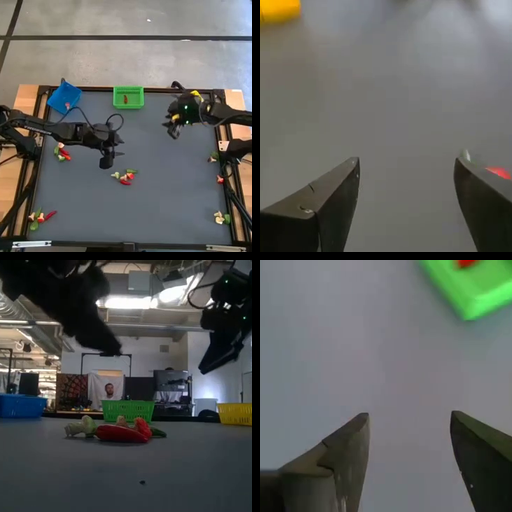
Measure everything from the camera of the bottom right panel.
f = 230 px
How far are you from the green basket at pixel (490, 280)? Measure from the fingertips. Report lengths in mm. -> 262
